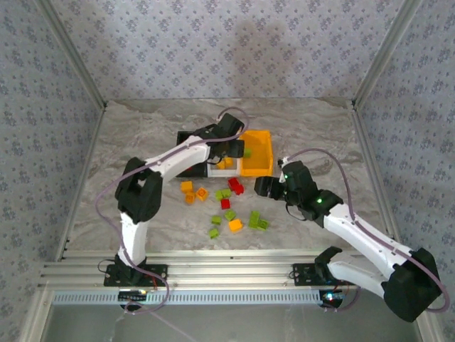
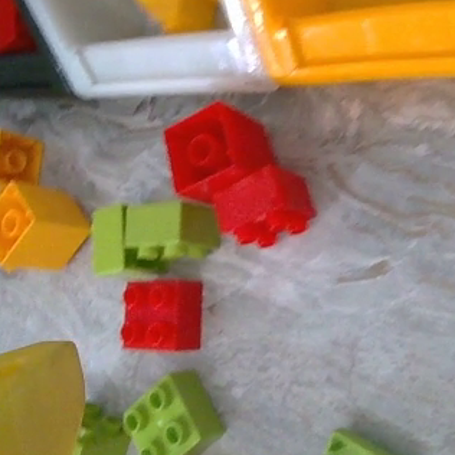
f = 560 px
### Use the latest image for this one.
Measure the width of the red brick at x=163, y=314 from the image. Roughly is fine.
Maybe 36 mm.

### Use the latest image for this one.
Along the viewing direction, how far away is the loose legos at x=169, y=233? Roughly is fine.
247 mm.

